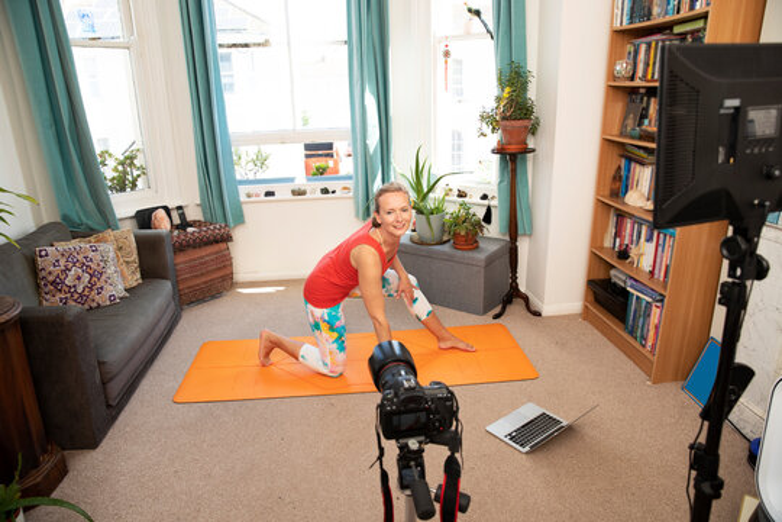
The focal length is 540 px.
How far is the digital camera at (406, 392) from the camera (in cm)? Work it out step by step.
Opposite edges: (398, 341), (398, 441)
True span ≈ 18.7 cm
Apparent span = 441 - 341 = 100 px
Distance = focal length × true span / apparent span = 540 × 18.7 / 100 = 101.0 cm
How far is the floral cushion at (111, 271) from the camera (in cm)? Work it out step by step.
Opposite edges: (104, 242), (121, 298)
True span ≈ 32.3 cm
Apparent span = √((121 - 104)² + (298 - 242)²) = 59 px
Distance = focal length × true span / apparent span = 540 × 32.3 / 59 = 295.6 cm
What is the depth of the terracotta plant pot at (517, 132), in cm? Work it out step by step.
Opposite edges: (499, 125), (531, 125)
True span ≈ 19.1 cm
Apparent span = 531 - 499 = 32 px
Distance = focal length × true span / apparent span = 540 × 19.1 / 32 = 322.3 cm
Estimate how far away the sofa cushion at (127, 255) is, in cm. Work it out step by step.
Opposite edges: (120, 229), (135, 286)
True span ≈ 36.0 cm
Apparent span = √((135 - 120)² + (286 - 229)²) = 59 px
Distance = focal length × true span / apparent span = 540 × 36.0 / 59 = 329.5 cm
